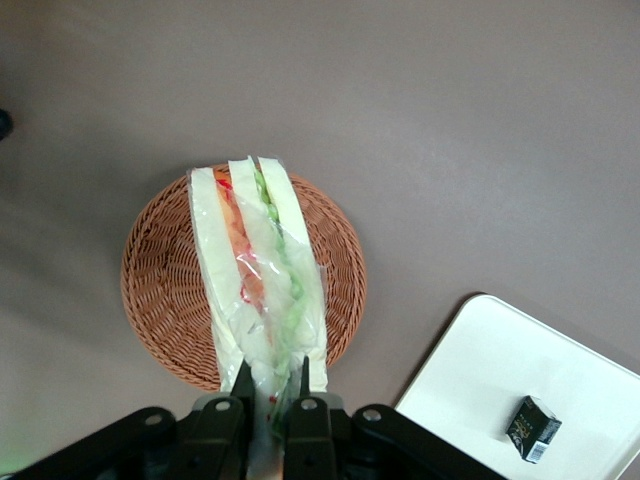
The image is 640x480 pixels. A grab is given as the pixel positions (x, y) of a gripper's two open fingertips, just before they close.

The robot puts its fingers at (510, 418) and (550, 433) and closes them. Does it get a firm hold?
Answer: Yes

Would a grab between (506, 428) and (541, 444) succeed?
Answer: Yes

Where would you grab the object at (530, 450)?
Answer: [[512, 449], [547, 403]]

